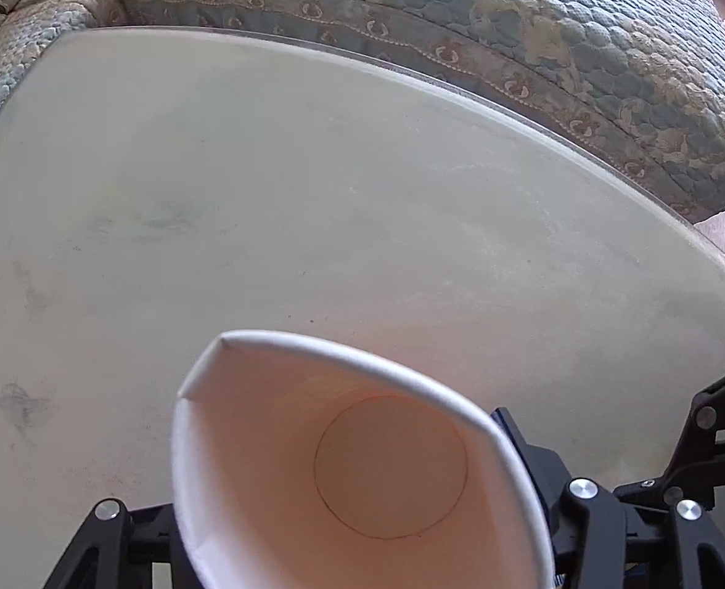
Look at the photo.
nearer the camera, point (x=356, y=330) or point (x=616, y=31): point (x=356, y=330)
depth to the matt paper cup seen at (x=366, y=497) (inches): 4.5
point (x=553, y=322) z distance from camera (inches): 5.1
